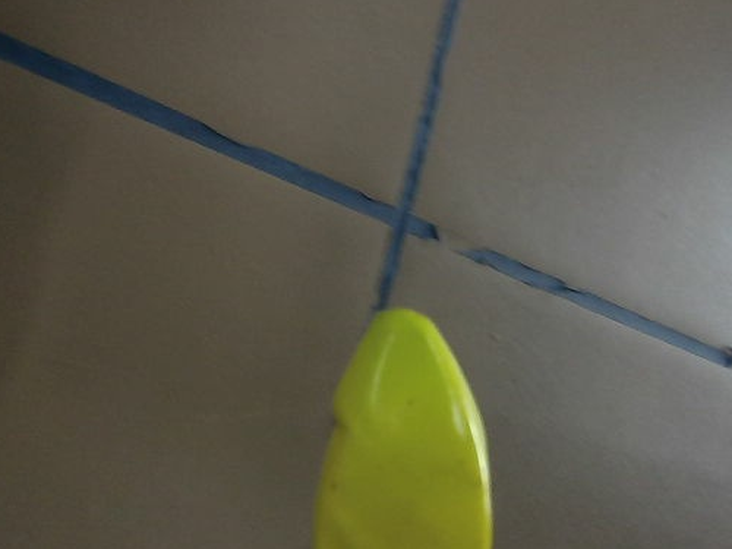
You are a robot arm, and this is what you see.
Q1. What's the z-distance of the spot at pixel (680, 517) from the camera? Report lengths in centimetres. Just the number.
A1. 52.9

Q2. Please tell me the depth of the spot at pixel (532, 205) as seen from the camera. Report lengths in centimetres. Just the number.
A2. 42.9

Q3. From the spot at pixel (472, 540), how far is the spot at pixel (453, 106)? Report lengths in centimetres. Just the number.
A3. 27.1

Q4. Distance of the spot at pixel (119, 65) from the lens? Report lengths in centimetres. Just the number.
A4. 29.1

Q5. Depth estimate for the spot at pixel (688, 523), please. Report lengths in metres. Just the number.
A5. 0.535

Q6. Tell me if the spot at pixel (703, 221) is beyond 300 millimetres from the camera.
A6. Yes

